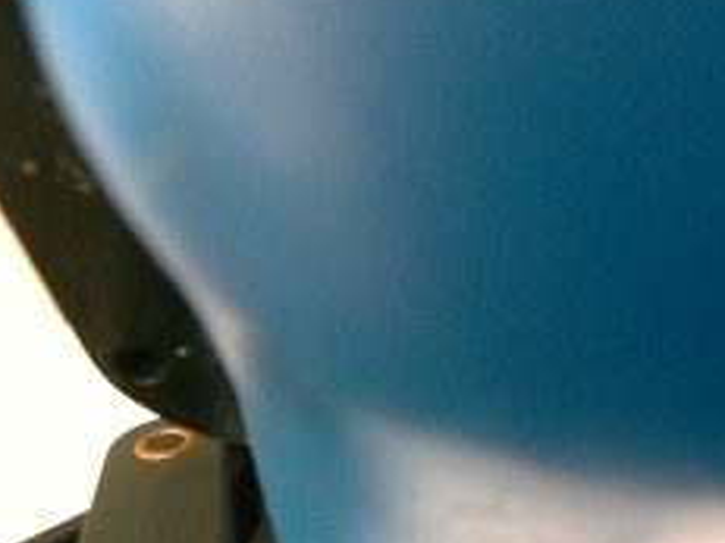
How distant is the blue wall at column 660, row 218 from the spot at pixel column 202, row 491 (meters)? The spot at pixel column 202, row 491 and the blue wall at column 660, row 218 sit about 0.059 m from each other.
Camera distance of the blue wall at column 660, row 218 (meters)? Measured from the camera, the blue wall at column 660, row 218 is 0.043 m away.
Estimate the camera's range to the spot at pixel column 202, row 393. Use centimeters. The spot at pixel column 202, row 393 sits 7.4 cm from the camera.
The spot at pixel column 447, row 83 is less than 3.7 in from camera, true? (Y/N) Y
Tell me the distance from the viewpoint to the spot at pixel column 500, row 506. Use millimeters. The distance between the lens and the spot at pixel column 500, row 506 is 62 mm.
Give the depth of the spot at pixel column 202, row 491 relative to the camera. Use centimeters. The range from the camera to the spot at pixel column 202, row 491 is 7.8 cm.
